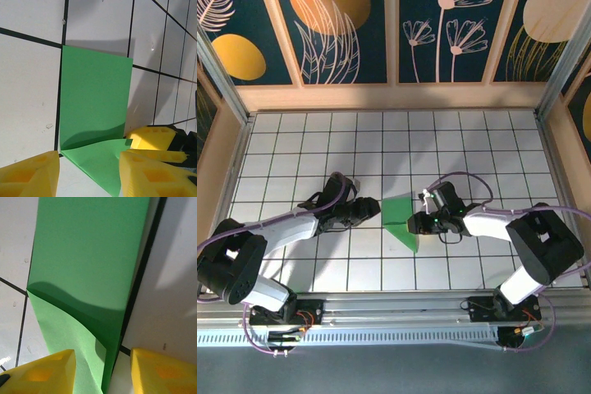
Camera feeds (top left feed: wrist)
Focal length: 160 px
<question>Find the depth of the sheet at (x=95, y=94). Answer in millimetres. A rough figure will do.</question>
<answer>176 mm</answer>
<question>distance camera the spot at (x=85, y=16)
Answer in millimetres. A rough figure will do.</question>
<answer>155 mm</answer>
<question>Depth to the spot at (x=54, y=73), please. Answer in millimetres. A rough figure will do.</question>
<answer>137 mm</answer>
<question>depth from camera for the spot at (x=191, y=65)
Answer in millimetres. A rough figure will do.</question>
<answer>413 mm</answer>
<question>which one closer to camera, the spot at (x=161, y=92) or the spot at (x=22, y=130)?</question>
<answer>the spot at (x=22, y=130)</answer>
<question>How far is the spot at (x=54, y=60) from where the picture was taken (millimetres)? A rough figure will do.</question>
<answer>136 mm</answer>
<question>How much distance separates the camera from the spot at (x=43, y=8) (millimetres)? A rough figure will do.</question>
<answer>123 mm</answer>
<question>Between the spot at (x=161, y=92) and the sheet at (x=95, y=94), what's the distance (millimetres)? A rough figure will do.</question>
<answer>174 mm</answer>
